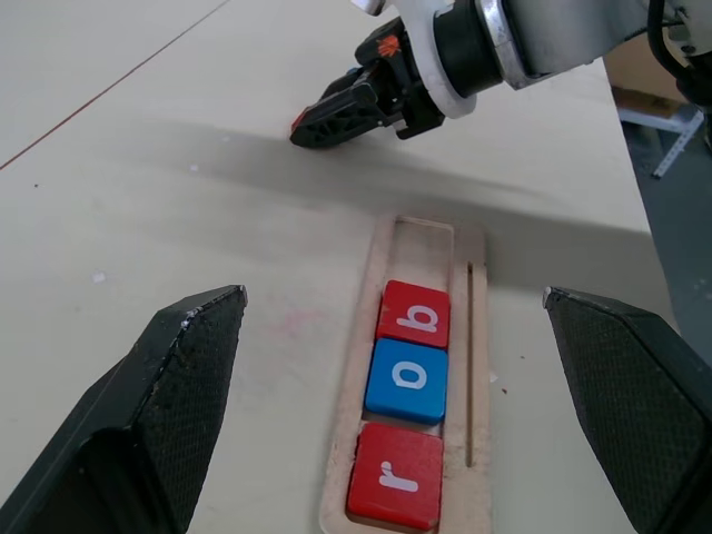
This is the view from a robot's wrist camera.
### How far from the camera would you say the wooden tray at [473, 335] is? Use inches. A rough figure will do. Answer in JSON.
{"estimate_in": 7}

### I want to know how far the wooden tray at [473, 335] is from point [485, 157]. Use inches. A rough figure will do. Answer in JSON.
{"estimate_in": 6}

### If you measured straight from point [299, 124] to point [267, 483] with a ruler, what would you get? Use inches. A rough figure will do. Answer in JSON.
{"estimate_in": 8}

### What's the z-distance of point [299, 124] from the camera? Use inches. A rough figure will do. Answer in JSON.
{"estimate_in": 10}

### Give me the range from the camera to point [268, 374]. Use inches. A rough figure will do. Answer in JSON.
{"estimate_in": 7}

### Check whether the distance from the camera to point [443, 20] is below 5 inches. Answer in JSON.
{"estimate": false}

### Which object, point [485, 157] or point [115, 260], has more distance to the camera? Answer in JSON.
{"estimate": "point [485, 157]"}

